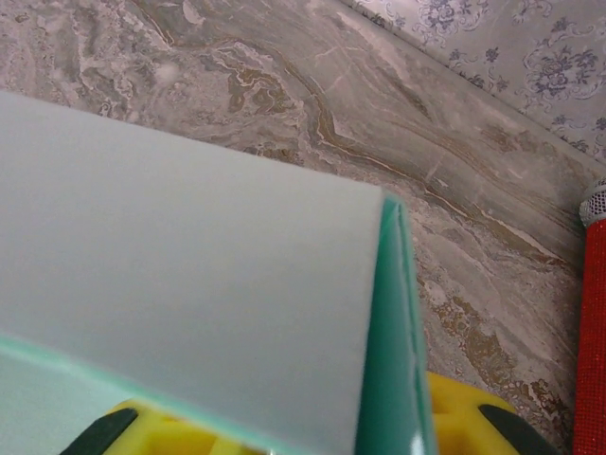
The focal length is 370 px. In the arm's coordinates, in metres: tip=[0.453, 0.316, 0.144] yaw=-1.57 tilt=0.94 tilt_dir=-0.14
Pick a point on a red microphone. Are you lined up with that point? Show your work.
Red microphone: pixel (590, 414)
Where the gripper would land if lowered straight down: (308, 368)
Gap right in the image ≈ 0.182 m
Gap up in the image ≈ -0.011 m
Image right, in the arm's axes = (cos(yaw), sin(yaw)) = (cos(-1.57), sin(-1.57)) = (0.001, -1.000)
Image up, in the arm's axes = (-sin(yaw), cos(yaw)) = (1.000, 0.001)
Move = gap right · image right + gap up · image up = 0.182 · (0.001, -1.000) + (-0.011) · (1.000, 0.001) = (-0.011, -0.182) m
Goal = tip + move = (0.453, 0.316) + (-0.011, -0.182) = (0.442, 0.134) m
Distance to move = √((-0.011)² + (-0.182)²) = 0.182 m
Lined up (within 0.02 m)? 0.182 ≥ 0.02, so no
